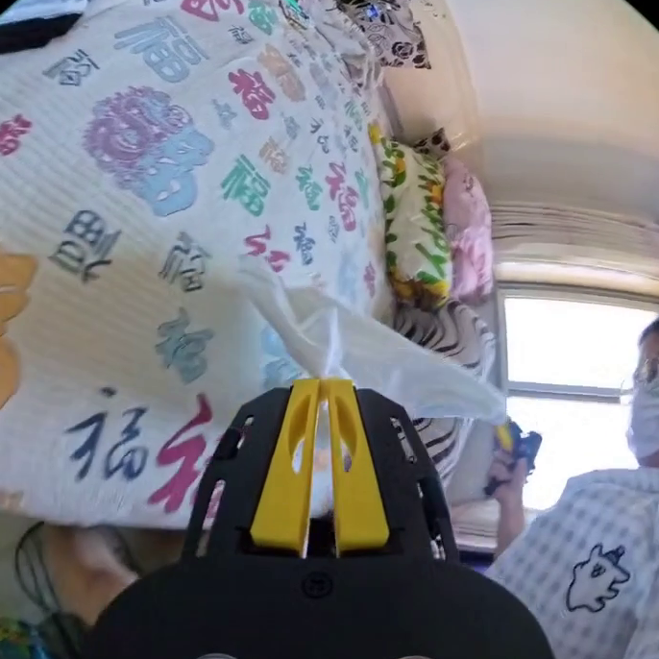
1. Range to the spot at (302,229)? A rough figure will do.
Approx. 54 centimetres.
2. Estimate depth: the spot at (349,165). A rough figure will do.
Approx. 81 centimetres.
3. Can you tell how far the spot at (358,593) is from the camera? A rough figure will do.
Approx. 4 centimetres.
